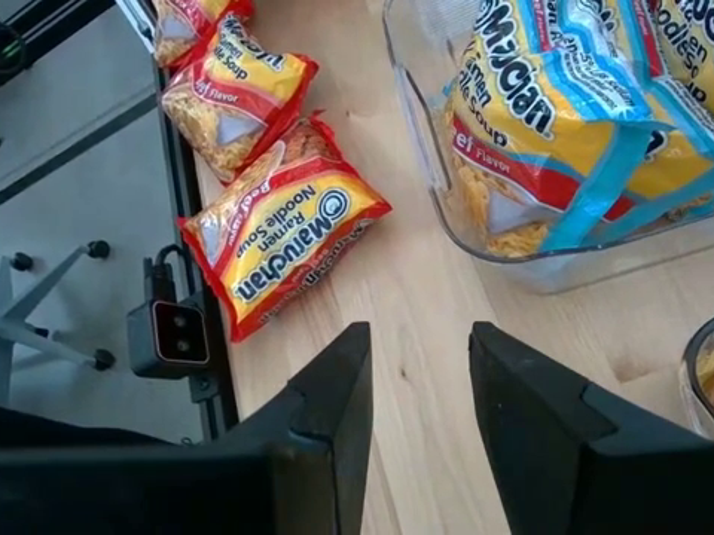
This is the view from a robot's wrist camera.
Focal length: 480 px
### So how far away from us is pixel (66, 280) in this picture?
176 cm, roughly.

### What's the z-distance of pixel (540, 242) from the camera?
Its depth is about 22 cm.

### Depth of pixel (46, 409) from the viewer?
Roughly 163 cm from the viewpoint.

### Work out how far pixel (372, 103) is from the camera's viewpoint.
It's about 36 cm away.

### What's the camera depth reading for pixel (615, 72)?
That's 18 cm.

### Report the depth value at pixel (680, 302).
The depth is 25 cm.

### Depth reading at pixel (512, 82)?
It's roughly 19 cm from the lens.

